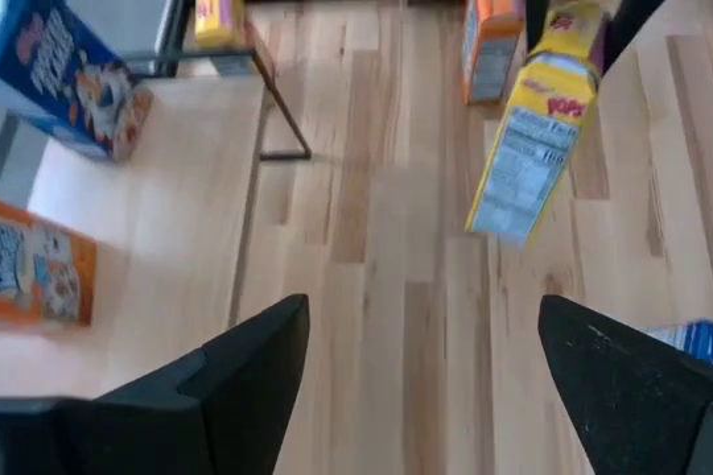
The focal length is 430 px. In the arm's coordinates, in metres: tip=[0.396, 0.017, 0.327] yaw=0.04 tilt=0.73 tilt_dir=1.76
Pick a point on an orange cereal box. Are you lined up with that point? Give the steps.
Orange cereal box: pixel (28, 256)
Spot straight below the gripper: (449, 382)
Offset right in the picture: about -0.268 m
Offset up in the picture: about 0.070 m
Picture right, in the arm's axes = (cos(yaw), sin(yaw)) = (cos(0.04), sin(0.04)) = (0.999, 0.040)
Picture up, in the arm's axes = (-sin(yaw), cos(yaw)) = (-0.040, 0.999)
Move = offset right * picture right + offset up * picture up = -0.268 * (0.999, 0.040) + 0.070 * (-0.040, 0.999) = (-0.271, 0.059) m
New position = tip + move = (0.396, 0.017) + (-0.271, 0.059) = (0.125, 0.076) m
Length of the move = sqrt((-0.271)^2 + 0.059^2) = 0.277 m
Lined up (within 0.02 m)? 0.277 >= 0.02, so no
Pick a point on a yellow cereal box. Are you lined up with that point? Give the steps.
Yellow cereal box: pixel (553, 91)
Spot straight below the gripper: (449, 382)
Offset right in the picture: about 0.059 m
Offset up in the picture: about 0.116 m
Picture right, in the arm's axes = (cos(yaw), sin(yaw)) = (cos(0.04), sin(0.04)) = (0.999, 0.040)
Picture up, in the arm's axes = (-sin(yaw), cos(yaw)) = (-0.040, 0.999)
Move = offset right * picture right + offset up * picture up = 0.059 * (0.999, 0.040) + 0.116 * (-0.040, 0.999) = (0.054, 0.118) m
New position = tip + move = (0.396, 0.017) + (0.054, 0.118) = (0.450, 0.135) m
Length of the move = sqrt(0.054^2 + 0.118^2) = 0.130 m
Lined up (within 0.02 m)? 0.130 >= 0.02, so no
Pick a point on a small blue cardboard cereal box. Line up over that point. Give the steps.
Small blue cardboard cereal box: pixel (42, 67)
Spot straight below the gripper: (449, 382)
Offset right in the picture: about -0.253 m
Offset up in the picture: about 0.186 m
Picture right, in the arm's axes = (cos(yaw), sin(yaw)) = (cos(0.04), sin(0.04)) = (0.999, 0.040)
Picture up, in the arm's axes = (-sin(yaw), cos(yaw)) = (-0.040, 0.999)
Move = offset right * picture right + offset up * picture up = -0.253 * (0.999, 0.040) + 0.186 * (-0.040, 0.999) = (-0.260, 0.176) m
New position = tip + move = (0.396, 0.017) + (-0.260, 0.176) = (0.136, 0.193) m
Length of the move = sqrt((-0.260)^2 + 0.176^2) = 0.314 m
Lined up to begin with (within 0.02 m)? 0.314 >= 0.02, so no
